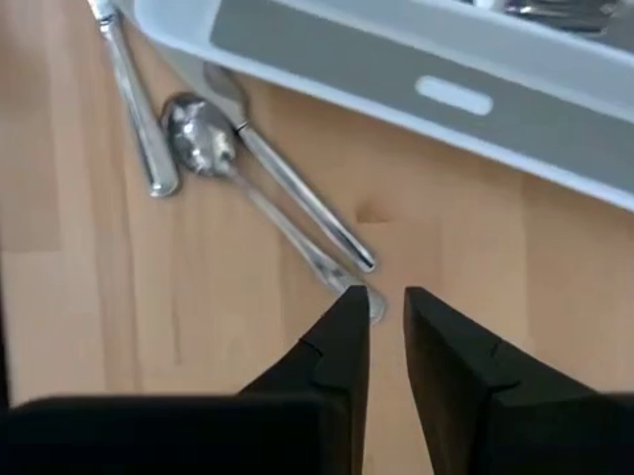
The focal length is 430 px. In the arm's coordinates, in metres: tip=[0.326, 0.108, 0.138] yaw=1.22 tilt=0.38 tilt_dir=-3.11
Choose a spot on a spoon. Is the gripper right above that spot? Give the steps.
Spoon: at (198, 135)
Going straight down, the gripper lands at: (399, 269)
Offset right in the picture ≈ -0.120 m
Offset up in the picture ≈ 0.081 m
Picture right, in the arm's axes = (cos(yaw), sin(yaw)) = (cos(1.22), sin(1.22)) = (0.344, 0.939)
Picture up, in the arm's axes = (-sin(yaw), cos(yaw)) = (-0.939, 0.344)
Move = offset right × picture right + offset up × picture up = -0.120 × (0.344, 0.939) + 0.081 × (-0.939, 0.344) = (-0.117, -0.085) m
Goal = tip + move = (0.326, 0.108) + (-0.117, -0.085) = (0.209, 0.023) m
Length of the move = √((-0.117)² + (-0.085)²) = 0.145 m
Lined up (within 0.02 m)? 0.145 ≥ 0.02, so no
